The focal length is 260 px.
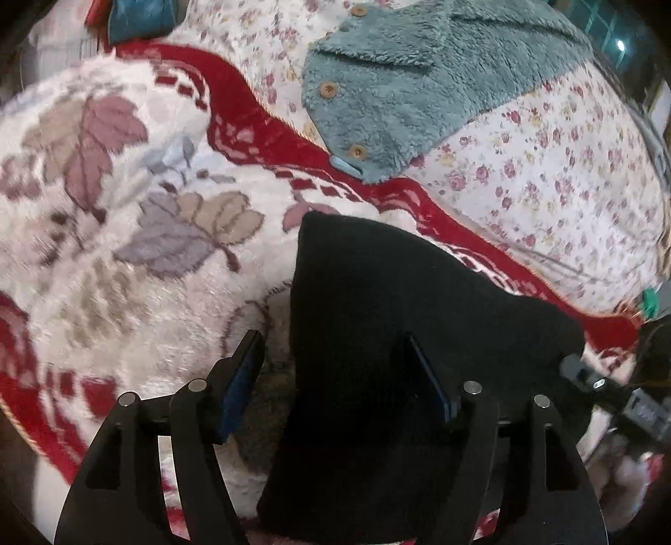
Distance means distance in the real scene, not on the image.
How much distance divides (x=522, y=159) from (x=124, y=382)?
0.581 metres

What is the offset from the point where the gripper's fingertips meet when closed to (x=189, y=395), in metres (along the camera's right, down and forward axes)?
(-0.045, 0.004, -0.064)

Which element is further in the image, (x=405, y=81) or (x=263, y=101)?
(x=263, y=101)

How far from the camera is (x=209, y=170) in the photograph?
0.850 ft

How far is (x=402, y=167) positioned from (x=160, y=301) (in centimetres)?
37.0

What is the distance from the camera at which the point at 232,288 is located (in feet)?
0.541

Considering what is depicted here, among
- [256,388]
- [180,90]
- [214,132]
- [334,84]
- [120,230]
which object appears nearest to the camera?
[256,388]

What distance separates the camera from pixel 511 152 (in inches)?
13.18

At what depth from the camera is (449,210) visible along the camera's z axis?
39.4cm

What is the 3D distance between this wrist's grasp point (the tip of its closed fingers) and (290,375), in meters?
0.036

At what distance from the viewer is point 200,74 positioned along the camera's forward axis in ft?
0.793

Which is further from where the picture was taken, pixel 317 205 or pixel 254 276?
pixel 317 205

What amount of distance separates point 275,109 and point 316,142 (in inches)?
3.67

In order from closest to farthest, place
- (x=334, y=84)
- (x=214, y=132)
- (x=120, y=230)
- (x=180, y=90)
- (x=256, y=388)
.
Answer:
(x=256, y=388)
(x=120, y=230)
(x=180, y=90)
(x=214, y=132)
(x=334, y=84)

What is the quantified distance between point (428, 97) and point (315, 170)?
215 mm

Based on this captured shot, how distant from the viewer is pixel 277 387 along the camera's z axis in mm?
134

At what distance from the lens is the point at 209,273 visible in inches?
6.54

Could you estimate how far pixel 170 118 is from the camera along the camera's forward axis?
21.1cm

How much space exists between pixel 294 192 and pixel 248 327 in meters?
0.160

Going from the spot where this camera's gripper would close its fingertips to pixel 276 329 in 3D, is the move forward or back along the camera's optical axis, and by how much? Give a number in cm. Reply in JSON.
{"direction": "forward", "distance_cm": 2.6}

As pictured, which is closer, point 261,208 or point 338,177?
point 261,208

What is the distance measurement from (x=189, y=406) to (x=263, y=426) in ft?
0.231

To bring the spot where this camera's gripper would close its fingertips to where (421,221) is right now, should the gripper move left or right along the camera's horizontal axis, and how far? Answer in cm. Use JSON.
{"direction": "right", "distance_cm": 11.6}

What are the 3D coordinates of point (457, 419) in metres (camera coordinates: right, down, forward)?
(0.038, 0.044, 0.062)

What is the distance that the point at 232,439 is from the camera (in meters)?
0.107

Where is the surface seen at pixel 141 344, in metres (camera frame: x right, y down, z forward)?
(-0.114, 0.042, 0.120)

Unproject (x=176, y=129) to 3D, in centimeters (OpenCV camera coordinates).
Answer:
(-17.8, -16.6, 22.2)
